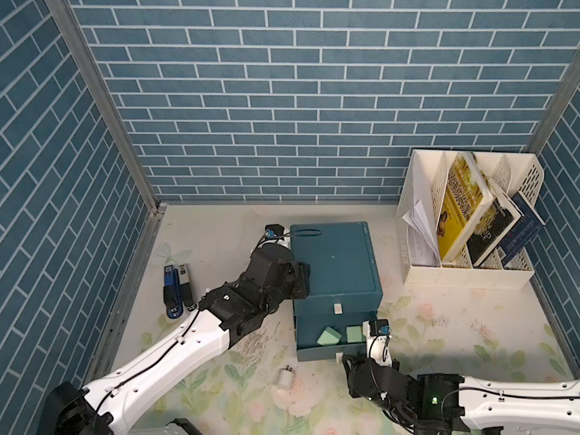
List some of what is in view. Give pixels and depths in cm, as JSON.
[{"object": "yellow book", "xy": [467, 196], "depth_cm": 94.5}, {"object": "blue stapler", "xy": [175, 309], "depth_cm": 96.5}, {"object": "black stapler", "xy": [184, 278], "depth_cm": 101.5}, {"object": "black Moon and Sixpence book", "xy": [501, 215], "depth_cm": 94.6}, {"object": "white plastic file organizer", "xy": [465, 218], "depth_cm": 94.4}, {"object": "dark blue book", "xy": [529, 222], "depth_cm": 97.6}]
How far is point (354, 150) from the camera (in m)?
1.11
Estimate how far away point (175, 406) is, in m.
0.83
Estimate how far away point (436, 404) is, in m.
0.56
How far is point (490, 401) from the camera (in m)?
0.52
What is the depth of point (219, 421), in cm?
81.0
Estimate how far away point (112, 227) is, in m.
1.03
